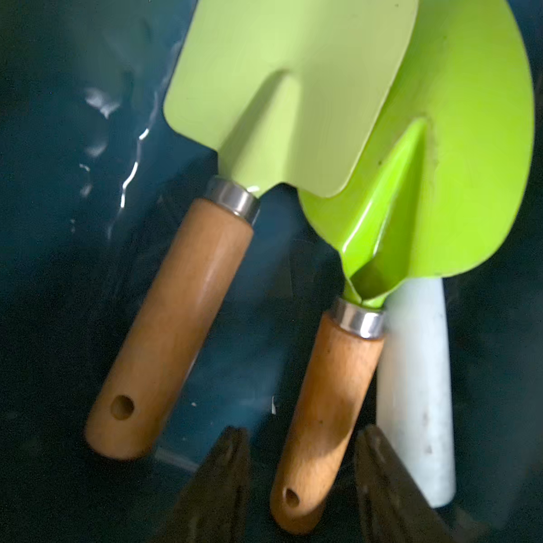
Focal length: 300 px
How wide do my fingers need to spread to hold the wooden handle at x=139, y=392? 0.8 inches.
Along the viewing direction, how far away is the wooden handle at x=139, y=392? 3.4 inches.
